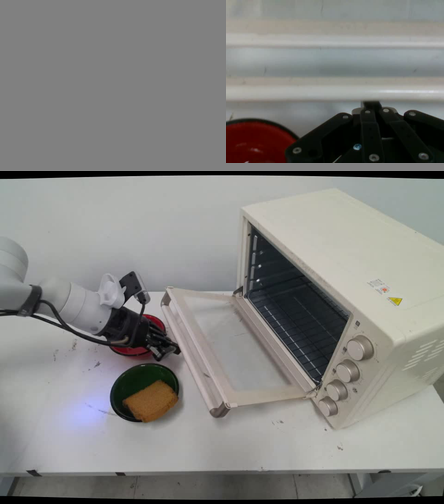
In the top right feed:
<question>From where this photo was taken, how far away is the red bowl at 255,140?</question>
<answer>The camera is 20.8 centimeters from the red bowl at 255,140.</answer>
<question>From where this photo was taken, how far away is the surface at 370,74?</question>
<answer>The camera is 28.1 centimeters from the surface at 370,74.</answer>
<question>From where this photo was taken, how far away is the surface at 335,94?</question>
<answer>The camera is 15.6 centimeters from the surface at 335,94.</answer>
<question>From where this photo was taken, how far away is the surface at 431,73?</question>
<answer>The camera is 28.5 centimeters from the surface at 431,73.</answer>
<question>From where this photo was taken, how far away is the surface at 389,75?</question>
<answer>The camera is 28.2 centimeters from the surface at 389,75.</answer>
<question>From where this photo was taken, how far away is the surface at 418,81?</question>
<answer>The camera is 16.2 centimeters from the surface at 418,81.</answer>
